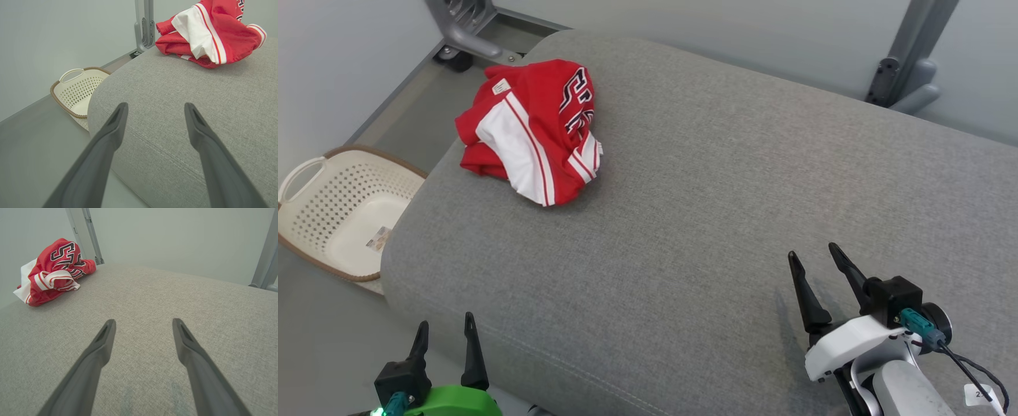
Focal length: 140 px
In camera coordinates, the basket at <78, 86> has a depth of 24.5 in.
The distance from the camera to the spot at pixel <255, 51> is 10.8 in.
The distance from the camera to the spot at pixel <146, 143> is 7.5 in.
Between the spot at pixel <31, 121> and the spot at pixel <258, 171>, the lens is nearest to the spot at pixel <258, 171>.
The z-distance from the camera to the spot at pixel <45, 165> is 17.2 in.
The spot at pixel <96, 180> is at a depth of 2.6 in.
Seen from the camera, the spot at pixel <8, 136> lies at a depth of 20.1 in.
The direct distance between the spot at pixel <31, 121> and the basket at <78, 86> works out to 8.1 in.
